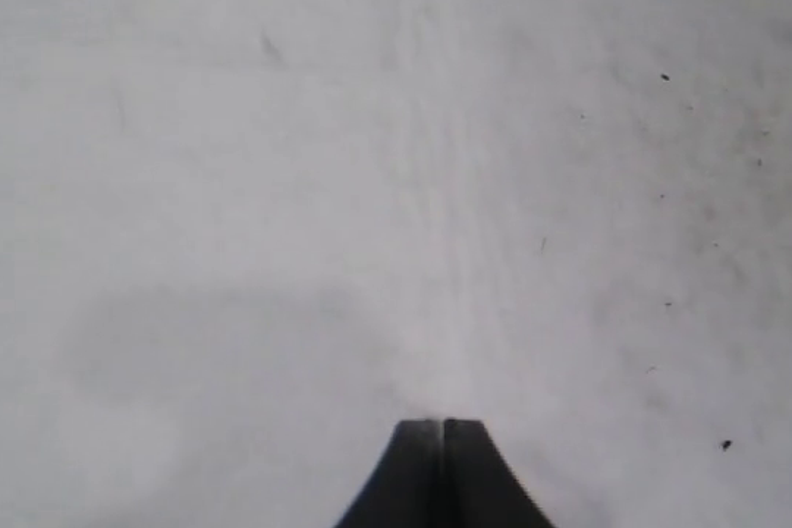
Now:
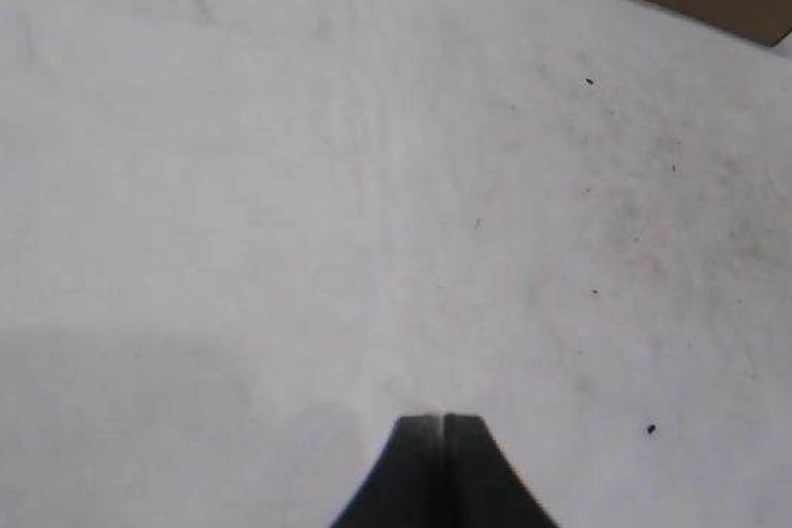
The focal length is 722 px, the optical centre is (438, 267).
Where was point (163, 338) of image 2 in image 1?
[244, 378]
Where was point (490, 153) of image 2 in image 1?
[557, 166]
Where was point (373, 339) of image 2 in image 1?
[438, 368]
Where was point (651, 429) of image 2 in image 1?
[726, 445]
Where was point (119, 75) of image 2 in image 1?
[199, 128]
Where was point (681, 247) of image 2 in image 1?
[765, 248]
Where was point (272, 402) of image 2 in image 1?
[342, 435]
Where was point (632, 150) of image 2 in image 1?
[712, 147]
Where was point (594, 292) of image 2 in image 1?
[667, 304]
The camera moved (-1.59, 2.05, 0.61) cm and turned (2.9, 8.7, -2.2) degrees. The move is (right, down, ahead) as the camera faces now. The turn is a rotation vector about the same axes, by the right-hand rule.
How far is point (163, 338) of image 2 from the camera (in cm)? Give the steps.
In image 1: (244, 378)
Lens distortion: small
Without the rotation = (244, 378) rotated by (-2.9, -8.7, 2.2) degrees = (113, 413)
Parallax in y = 413 - 338 = 75 px
Pixels from centre = 413 - 267 = 146 px
Depth = (focal length * move down - pixels from centre * move ahead) / parallax = (722 * 2.05 - 146 * 0.61) / 75 = (1480.1 - 89.06) / 75 = 1391.04 / 75 = 18.5 cm
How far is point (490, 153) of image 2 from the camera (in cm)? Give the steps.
In image 1: (557, 166)
Lens distortion: small
Without the rotation = (557, 166) rotated by (-2.9, -8.7, 2.2) degrees = (449, 207)
Parallax in y = 207 - 153 = 54 px
Pixels from centre = 207 - 267 = -60 px
Depth = (focal length * move down - pixels from centre * move ahead) / parallax = (722 * 2.05 - (-60) * 0.61) / 54 = (1480.1 - (-36.6)) / 54 = 1516.7 / 54 = 28.1 cm
